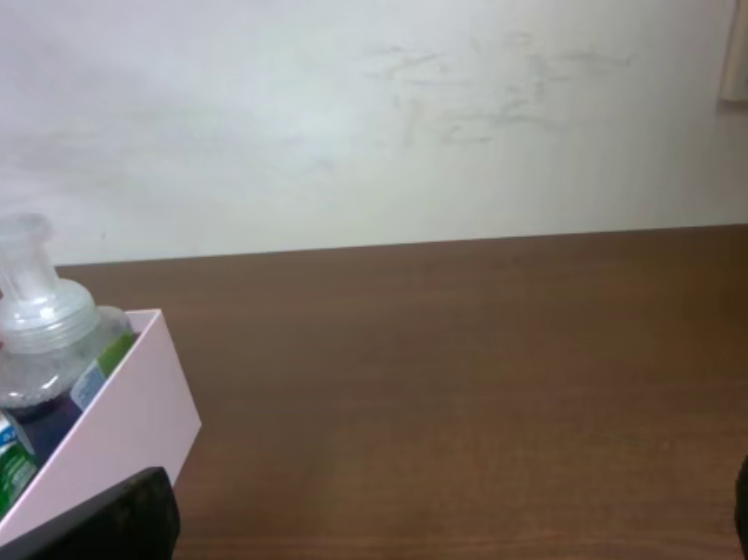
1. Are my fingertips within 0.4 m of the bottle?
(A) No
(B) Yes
B
